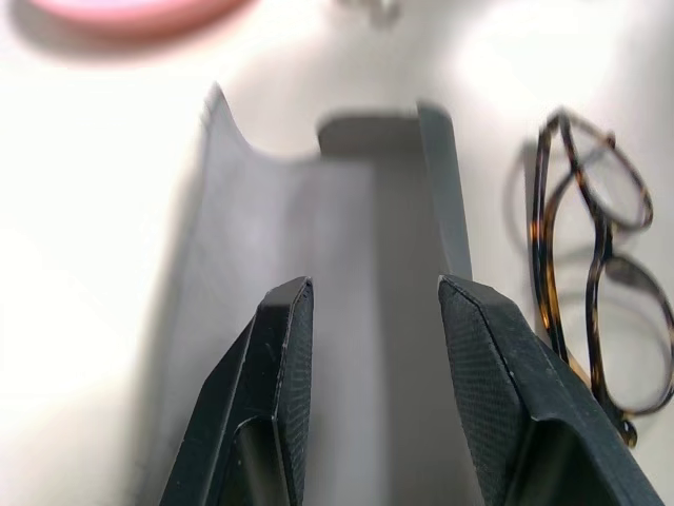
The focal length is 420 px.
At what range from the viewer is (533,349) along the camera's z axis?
66 mm

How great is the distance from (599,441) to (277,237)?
128 millimetres

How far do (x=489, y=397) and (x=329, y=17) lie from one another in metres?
0.233

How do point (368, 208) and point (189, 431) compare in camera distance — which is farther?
point (368, 208)

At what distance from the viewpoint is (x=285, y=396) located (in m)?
0.065

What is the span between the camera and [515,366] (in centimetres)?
6.2

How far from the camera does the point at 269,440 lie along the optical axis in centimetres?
6.0

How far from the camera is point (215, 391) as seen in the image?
6.4 centimetres

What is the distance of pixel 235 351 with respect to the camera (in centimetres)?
7.1

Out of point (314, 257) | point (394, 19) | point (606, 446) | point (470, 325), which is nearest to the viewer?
point (606, 446)

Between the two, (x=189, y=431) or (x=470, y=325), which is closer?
(x=189, y=431)

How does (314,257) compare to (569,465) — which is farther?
(314,257)

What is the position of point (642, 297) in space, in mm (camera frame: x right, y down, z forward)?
(113, 16, 152)

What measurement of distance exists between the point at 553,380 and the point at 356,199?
118 millimetres

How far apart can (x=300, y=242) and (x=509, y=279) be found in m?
0.080

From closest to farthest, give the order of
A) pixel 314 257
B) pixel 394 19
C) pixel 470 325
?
pixel 470 325 < pixel 314 257 < pixel 394 19

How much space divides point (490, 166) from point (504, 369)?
5.31 inches

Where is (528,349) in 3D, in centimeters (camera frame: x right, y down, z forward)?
(3.0, 1.5, 6.6)

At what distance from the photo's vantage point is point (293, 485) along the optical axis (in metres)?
0.065

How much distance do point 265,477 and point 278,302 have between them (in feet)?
0.098

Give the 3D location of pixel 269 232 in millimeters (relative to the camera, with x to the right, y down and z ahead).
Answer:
(-27, -9, 164)

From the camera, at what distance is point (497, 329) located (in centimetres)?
6.9

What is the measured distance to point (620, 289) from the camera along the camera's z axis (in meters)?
0.153
